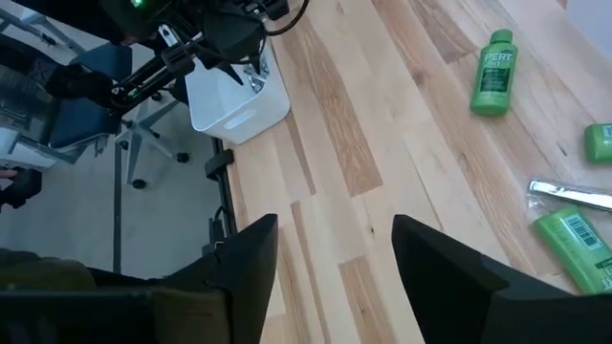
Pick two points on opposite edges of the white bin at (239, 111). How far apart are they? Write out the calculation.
Physical size ≈ 14.9 cm
Edges: (189, 106), (284, 89)
Size in pixels = sqrt((284 - 189)^2 + (106 - 89)^2) = 97 px
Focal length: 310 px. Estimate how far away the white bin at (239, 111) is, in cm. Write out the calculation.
Depth = focal length * physical size / size in pixels = 310 * 14.9 / 97 = 47.6 cm
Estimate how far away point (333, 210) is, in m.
0.415
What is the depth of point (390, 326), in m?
0.345
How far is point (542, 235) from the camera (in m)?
0.294
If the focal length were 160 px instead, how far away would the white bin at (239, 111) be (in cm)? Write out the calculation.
Depth = focal length * physical size / size in pixels = 160 * 14.9 / 97 = 24.6 cm
